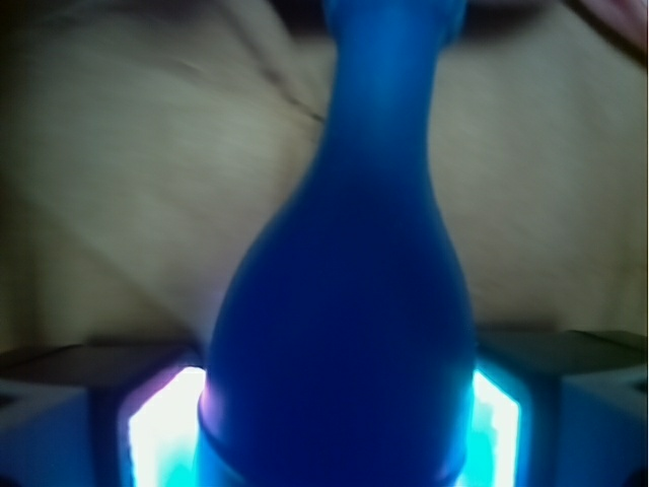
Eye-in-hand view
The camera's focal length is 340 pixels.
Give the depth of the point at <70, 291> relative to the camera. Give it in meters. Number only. 0.062
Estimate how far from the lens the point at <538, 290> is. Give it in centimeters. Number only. 6.1
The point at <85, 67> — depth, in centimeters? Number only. 5.8
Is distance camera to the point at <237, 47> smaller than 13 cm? Yes.
